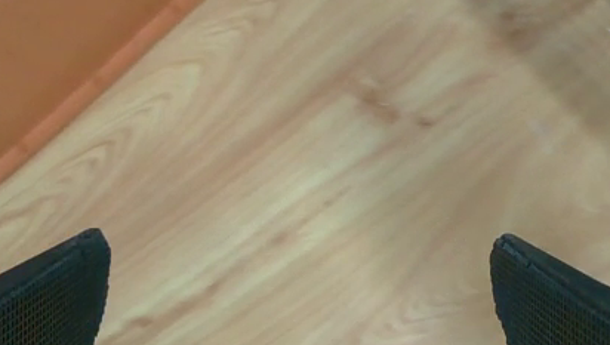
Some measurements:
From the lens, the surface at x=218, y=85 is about 42.2 cm away.
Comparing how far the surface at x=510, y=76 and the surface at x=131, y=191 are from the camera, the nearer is the surface at x=510, y=76.
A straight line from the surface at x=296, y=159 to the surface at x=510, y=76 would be 13.7 cm long.
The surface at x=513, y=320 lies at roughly 13.7 cm from the camera.
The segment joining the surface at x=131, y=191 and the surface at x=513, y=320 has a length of 34.0 cm.
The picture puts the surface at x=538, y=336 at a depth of 12.2 cm.
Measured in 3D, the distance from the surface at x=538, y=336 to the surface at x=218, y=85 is 32.9 cm.
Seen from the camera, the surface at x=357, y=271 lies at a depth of 38.7 cm.
